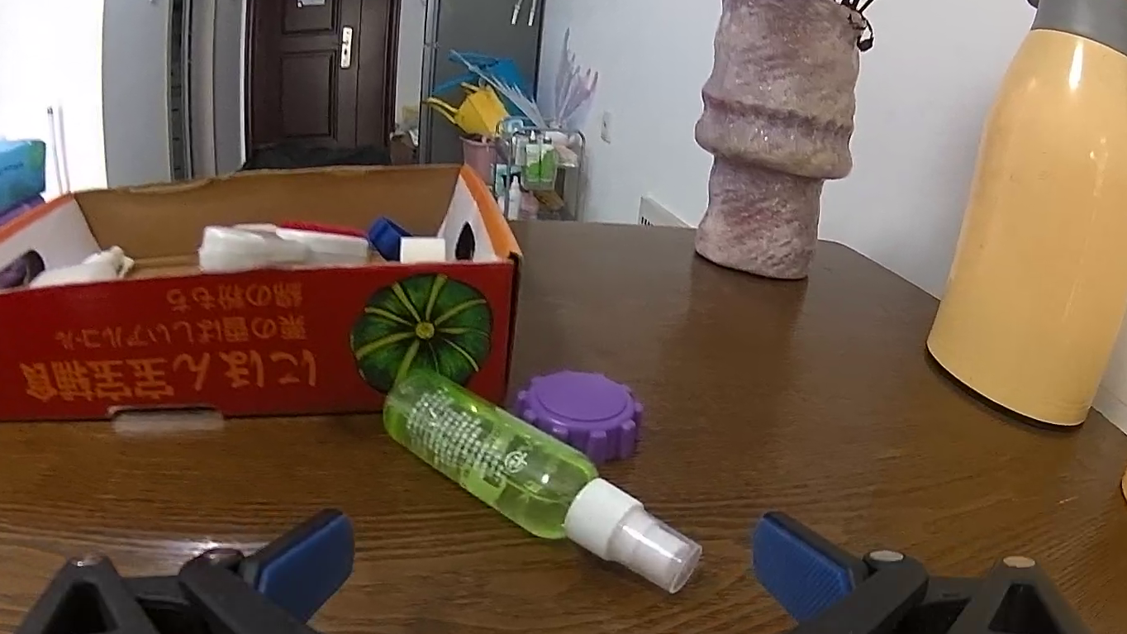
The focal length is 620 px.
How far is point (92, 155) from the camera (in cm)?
200.6
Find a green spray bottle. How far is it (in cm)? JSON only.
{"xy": [495, 455], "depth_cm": 20.5}
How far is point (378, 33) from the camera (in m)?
3.919
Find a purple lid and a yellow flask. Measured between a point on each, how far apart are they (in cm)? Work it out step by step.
Purple lid: pixel (578, 414), depth ≈ 25.1 cm
Yellow flask: pixel (1065, 203), depth ≈ 26.4 cm
Gap across the image ≈ 31.9 cm
Depth gap = 26.4 - 25.1 = 1.3 cm
Total distance = √(gap across the image² + depth gap²) = √(31.9² + 1.3²) = 31.9 cm
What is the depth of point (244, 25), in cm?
360.1
